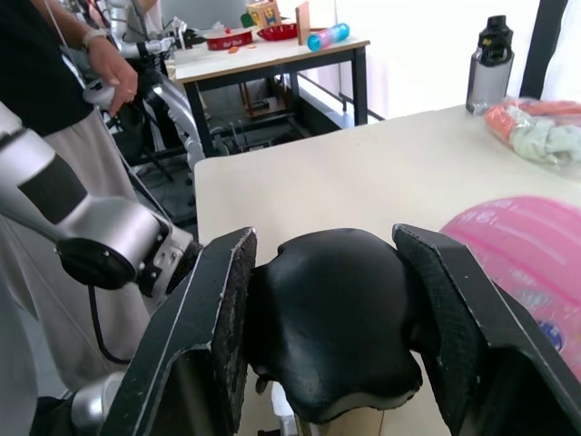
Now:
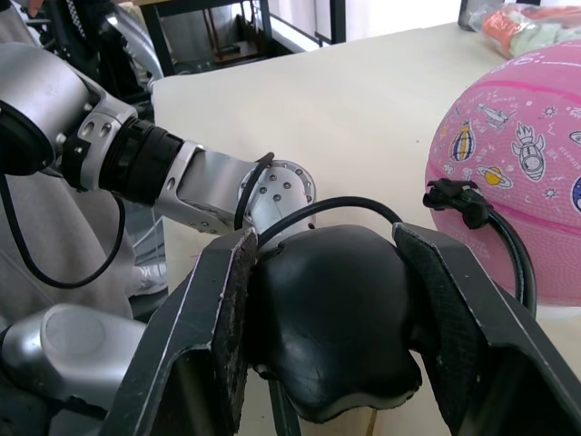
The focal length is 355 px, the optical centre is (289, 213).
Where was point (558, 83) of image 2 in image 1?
[504, 241]
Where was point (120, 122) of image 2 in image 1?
[182, 251]
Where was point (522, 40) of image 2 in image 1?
[519, 134]
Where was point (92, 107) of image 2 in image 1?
[162, 238]
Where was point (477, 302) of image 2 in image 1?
on the gripper
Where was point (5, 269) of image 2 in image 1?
[63, 327]
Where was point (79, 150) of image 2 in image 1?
[154, 275]
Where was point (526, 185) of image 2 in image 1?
hidden
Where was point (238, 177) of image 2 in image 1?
hidden
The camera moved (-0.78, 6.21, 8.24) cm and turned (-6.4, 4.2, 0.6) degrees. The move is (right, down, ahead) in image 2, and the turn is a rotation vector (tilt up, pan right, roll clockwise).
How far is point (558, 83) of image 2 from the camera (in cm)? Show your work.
Match in image 1: (504, 241)
Lens distortion: too large to triangulate
Estimated depth ~ 19.4 cm
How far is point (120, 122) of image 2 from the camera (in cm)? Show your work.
Match in image 1: (182, 251)
Lens distortion: small
Without the rotation = (182, 251) rotated by (6.4, -4.2, -0.6) degrees = (154, 213)
Parallax in y = 213 - 122 = 91 px
Pixels from centre = 213 - 213 = 0 px
Depth = (focal length * move down - pixels from centre * move ahead) / parallax = (355 * 6.21 - 0 * 8.24) / 91 = (2204.55 - 0) / 91 = 2204.55 / 91 = 24.2 cm
